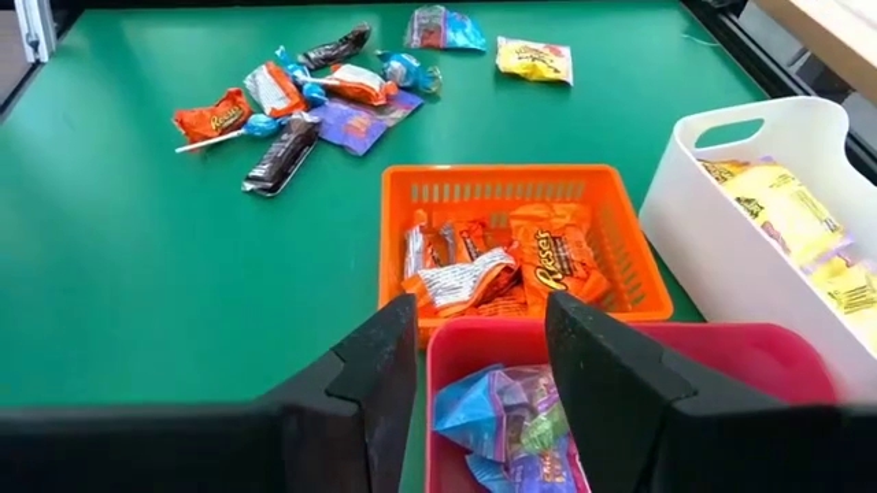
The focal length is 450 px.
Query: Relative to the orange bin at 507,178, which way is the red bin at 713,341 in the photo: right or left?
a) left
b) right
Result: b) right
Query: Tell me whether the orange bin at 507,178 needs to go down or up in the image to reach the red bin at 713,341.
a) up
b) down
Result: b) down
